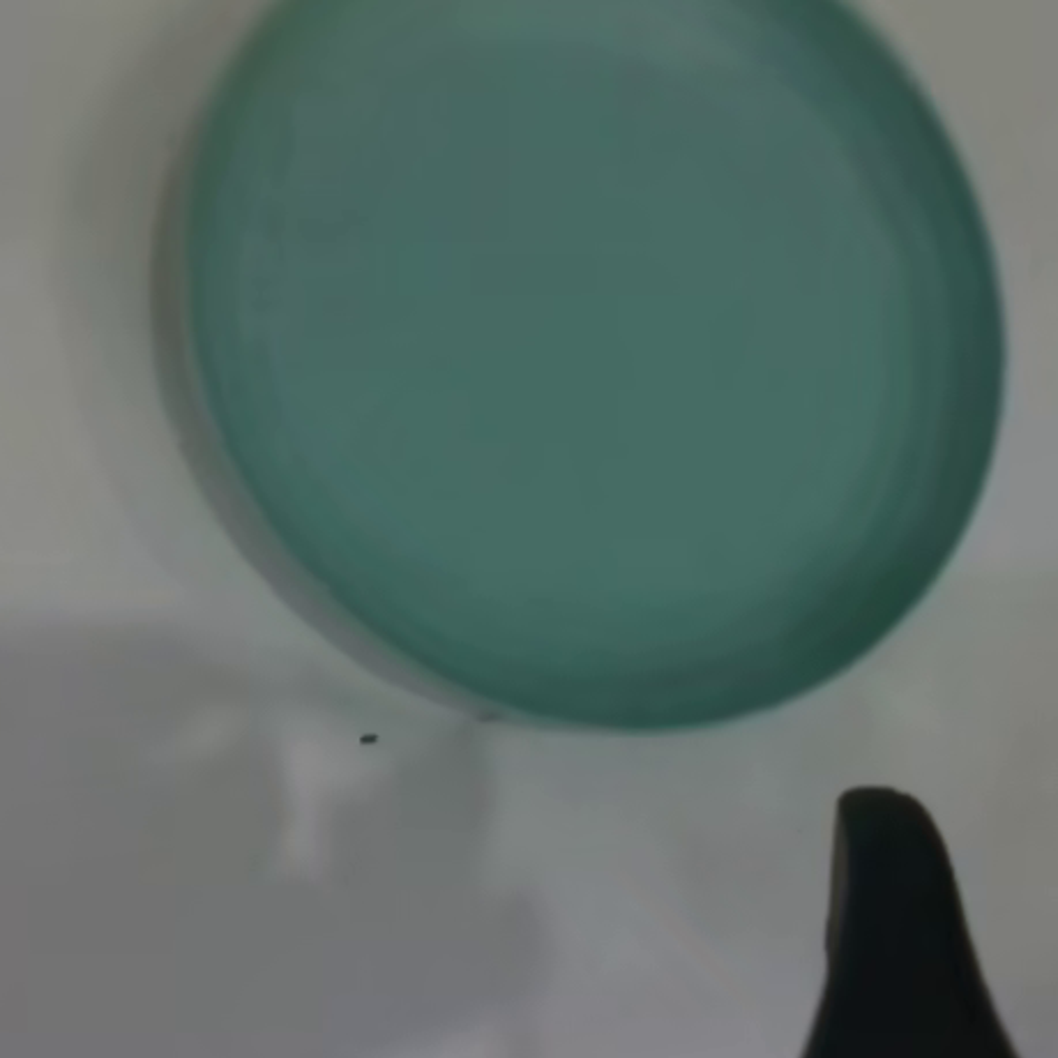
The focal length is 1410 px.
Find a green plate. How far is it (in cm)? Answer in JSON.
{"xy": [595, 316], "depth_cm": 34.7}
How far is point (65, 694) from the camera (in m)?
0.29
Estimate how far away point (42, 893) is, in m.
0.29
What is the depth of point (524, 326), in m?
0.34
